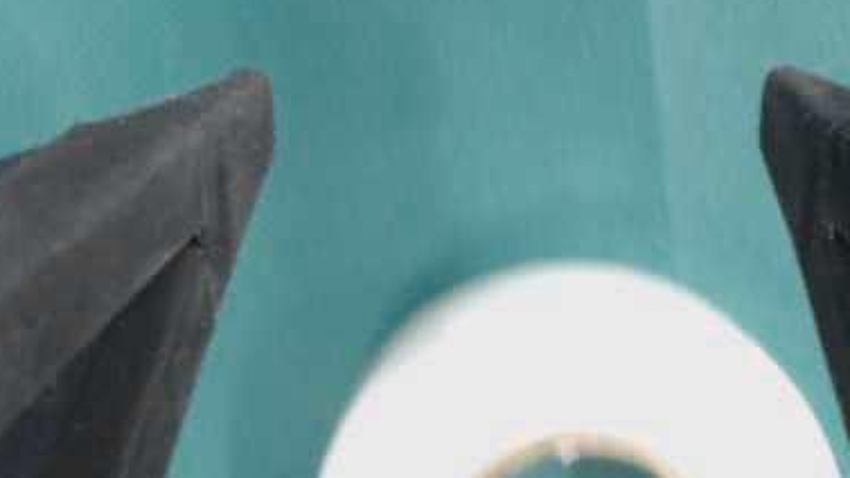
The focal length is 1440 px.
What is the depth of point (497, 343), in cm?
20.2
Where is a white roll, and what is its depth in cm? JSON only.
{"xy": [578, 418], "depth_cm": 20.0}
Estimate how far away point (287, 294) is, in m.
0.216
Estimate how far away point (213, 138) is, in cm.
14.3
